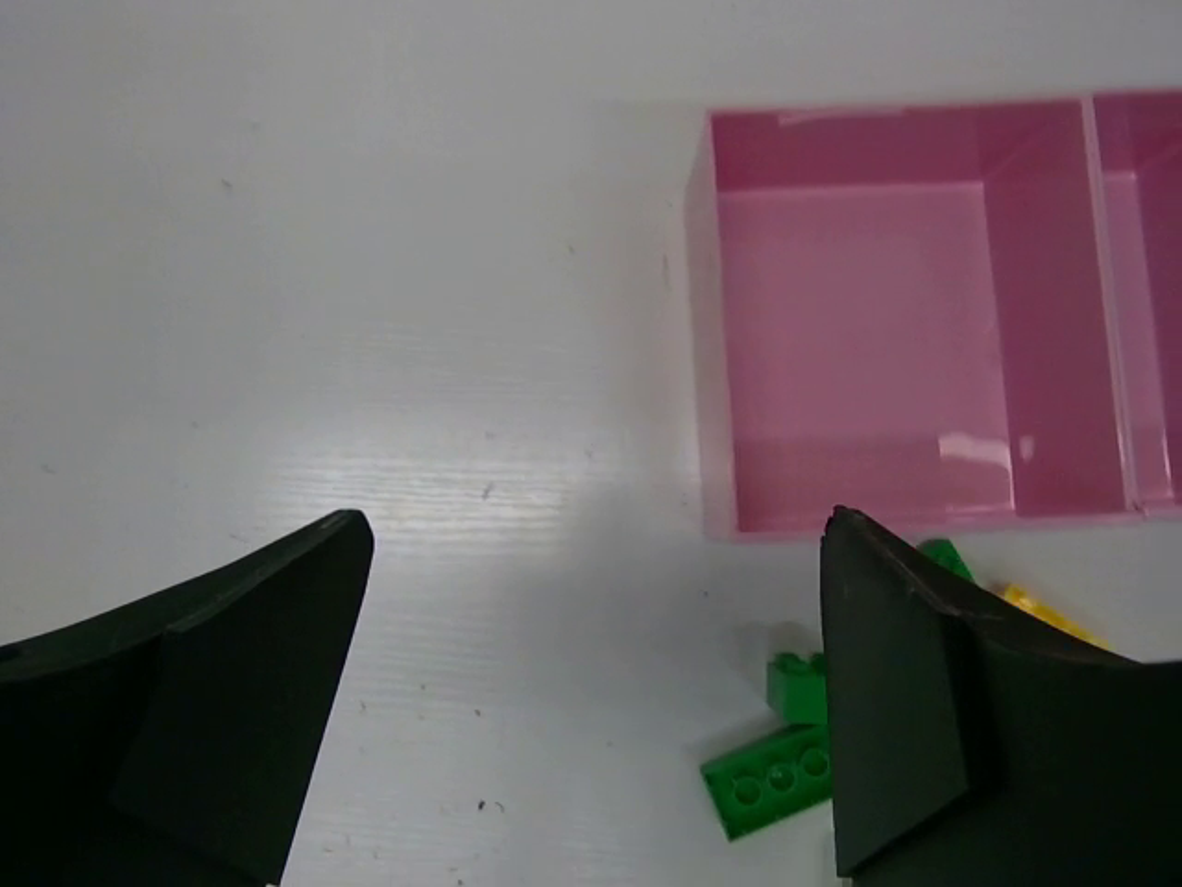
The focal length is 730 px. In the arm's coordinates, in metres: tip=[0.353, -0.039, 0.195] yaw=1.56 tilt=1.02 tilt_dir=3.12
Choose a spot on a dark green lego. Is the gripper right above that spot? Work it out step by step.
Dark green lego: at (772, 777)
Going straight down, the gripper lands at: (569, 543)
Gap right in the image: about 0.089 m
Gap up in the image: about -0.100 m
Image right, in the arm's axes = (cos(yaw), sin(yaw)) = (cos(1.56), sin(1.56)) = (0.011, 1.000)
Image up, in the arm's axes = (-sin(yaw), cos(yaw)) = (-1.000, 0.011)
Move = gap right * image right + gap up * image up = 0.089 * (0.011, 1.000) + (-0.100) * (-1.000, 0.011) = (0.101, 0.088) m
Target = tip + move = (0.353, -0.039) + (0.101, 0.088) = (0.454, 0.049) m
Length of the move = sqrt(0.101^2 + 0.088^2) = 0.134 m
Lined up (within 0.02 m)? 0.134 >= 0.02, so no
